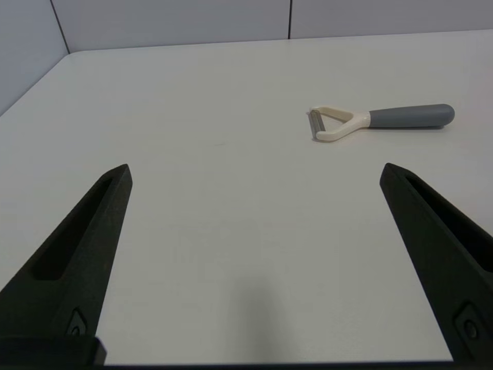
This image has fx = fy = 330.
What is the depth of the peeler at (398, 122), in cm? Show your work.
Physical span ≈ 14.0 cm
Edge pixels: (311, 124), (451, 121)
Span in the image = √((451 − 311)² + (124 − 121)²) = 140 px
Distance from the camera = focal length × physical span ÷ span in the image = 330 × 14.0 ÷ 140 = 33.0 cm
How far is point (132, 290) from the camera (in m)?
0.22
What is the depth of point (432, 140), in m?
0.33
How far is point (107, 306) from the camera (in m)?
0.21
